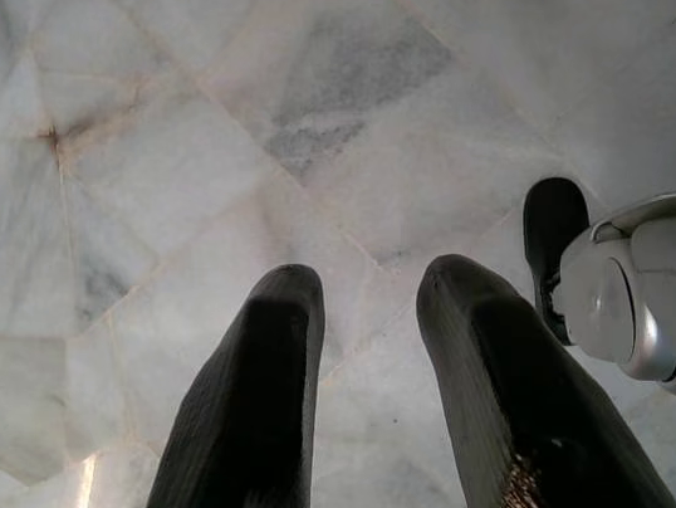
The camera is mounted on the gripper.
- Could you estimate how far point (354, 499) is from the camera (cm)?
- About 71.0 cm.
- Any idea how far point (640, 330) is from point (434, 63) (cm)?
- About 44.8 cm.
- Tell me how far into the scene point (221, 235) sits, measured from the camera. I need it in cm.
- About 70.8 cm.
